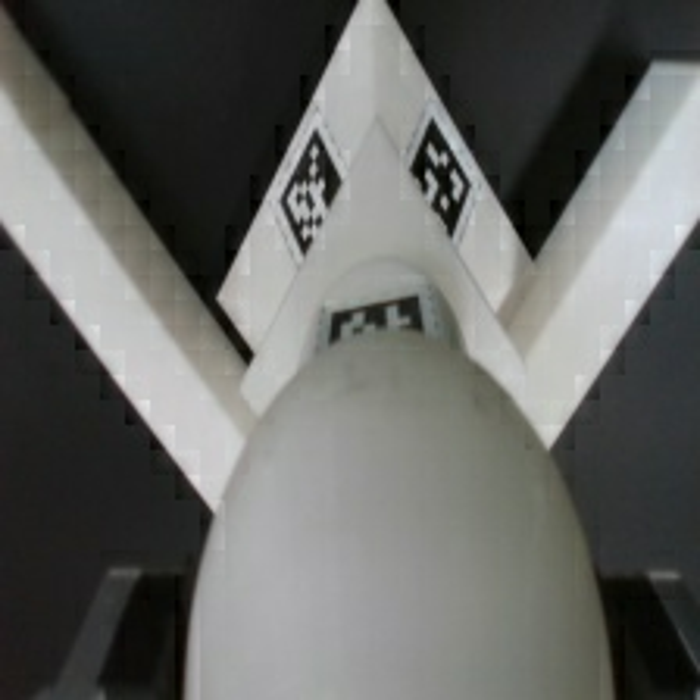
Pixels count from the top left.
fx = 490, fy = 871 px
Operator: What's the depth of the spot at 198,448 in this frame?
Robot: 17.2 cm.
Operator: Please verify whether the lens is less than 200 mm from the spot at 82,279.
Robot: Yes.
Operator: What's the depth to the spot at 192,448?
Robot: 17.2 cm.
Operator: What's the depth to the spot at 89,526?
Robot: 21.3 cm.
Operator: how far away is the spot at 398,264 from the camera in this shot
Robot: 12.3 cm.
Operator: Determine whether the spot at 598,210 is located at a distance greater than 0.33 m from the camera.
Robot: No.
